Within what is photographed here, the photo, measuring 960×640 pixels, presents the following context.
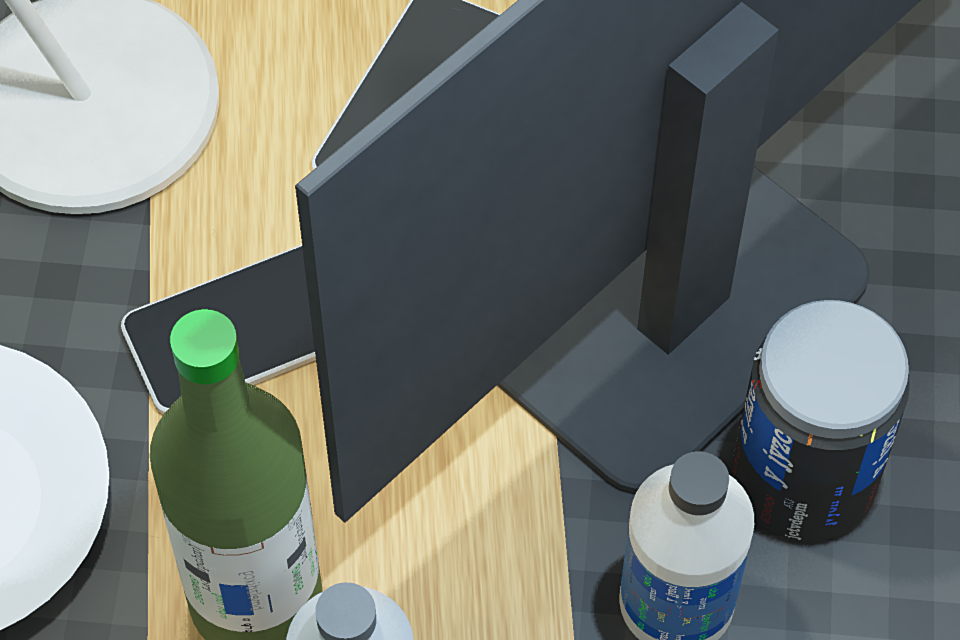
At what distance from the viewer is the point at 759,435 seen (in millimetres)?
1308

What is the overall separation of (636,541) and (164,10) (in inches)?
20.00

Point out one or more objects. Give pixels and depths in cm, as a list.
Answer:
- bottle [685,551]: 124.6 cm
- monitor [562,211]: 122.7 cm

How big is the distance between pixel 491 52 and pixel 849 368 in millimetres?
333

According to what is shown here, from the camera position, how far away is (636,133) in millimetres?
1235

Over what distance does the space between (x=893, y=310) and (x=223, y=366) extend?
1.678 ft

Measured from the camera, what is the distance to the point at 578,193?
1.228m

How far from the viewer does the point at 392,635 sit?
4.020 ft

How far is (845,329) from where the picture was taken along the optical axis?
50.69 inches

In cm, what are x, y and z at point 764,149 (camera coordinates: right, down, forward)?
(17.8, -10.7, 151.5)

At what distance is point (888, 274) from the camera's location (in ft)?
4.823

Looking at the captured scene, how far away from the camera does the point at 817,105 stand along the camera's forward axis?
1531mm

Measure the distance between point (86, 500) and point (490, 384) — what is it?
0.813ft

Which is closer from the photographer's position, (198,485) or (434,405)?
(198,485)

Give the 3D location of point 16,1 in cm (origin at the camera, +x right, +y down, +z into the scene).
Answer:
(-26.7, -18.4, 139.3)

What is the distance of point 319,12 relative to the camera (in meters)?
1.566

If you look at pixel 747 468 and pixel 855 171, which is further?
pixel 855 171

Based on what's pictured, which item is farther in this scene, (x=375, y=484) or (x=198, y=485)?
(x=375, y=484)
